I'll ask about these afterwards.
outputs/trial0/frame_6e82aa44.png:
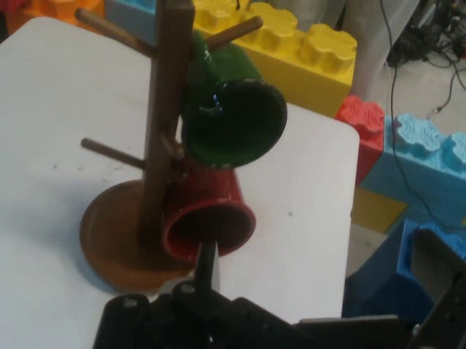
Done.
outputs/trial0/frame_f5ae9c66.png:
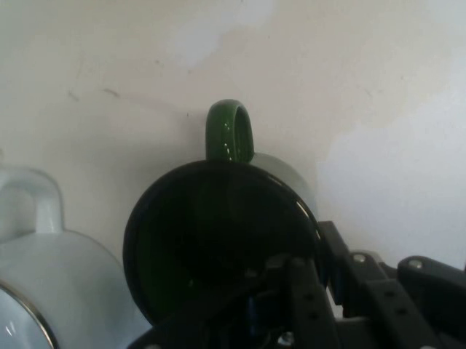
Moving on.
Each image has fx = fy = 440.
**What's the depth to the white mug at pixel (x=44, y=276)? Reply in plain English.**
Roughly 8.6 inches from the viewpoint.

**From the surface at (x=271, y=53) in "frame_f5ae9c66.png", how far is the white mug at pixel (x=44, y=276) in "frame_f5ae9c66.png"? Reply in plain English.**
Somewhere around 6.9 inches.

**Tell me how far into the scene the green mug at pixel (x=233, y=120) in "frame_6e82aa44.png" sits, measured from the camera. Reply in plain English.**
Somewhere near 16.3 inches.

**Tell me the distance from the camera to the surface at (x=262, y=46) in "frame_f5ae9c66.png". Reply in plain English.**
Approximately 10.5 inches.

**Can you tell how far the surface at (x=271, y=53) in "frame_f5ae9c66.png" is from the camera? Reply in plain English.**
Depth: 10.4 inches.

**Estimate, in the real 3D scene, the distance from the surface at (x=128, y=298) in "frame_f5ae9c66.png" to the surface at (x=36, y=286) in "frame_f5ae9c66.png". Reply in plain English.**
Approximately 3.1 inches.

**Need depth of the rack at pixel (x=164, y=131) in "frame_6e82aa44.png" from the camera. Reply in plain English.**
Roughly 14.6 inches.

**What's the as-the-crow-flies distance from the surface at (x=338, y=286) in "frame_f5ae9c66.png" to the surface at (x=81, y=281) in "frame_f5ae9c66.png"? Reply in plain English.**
That's roughly 5.9 inches.

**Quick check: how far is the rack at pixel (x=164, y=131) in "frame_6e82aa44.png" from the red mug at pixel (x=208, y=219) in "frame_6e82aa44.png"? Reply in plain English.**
approx 6.4 inches

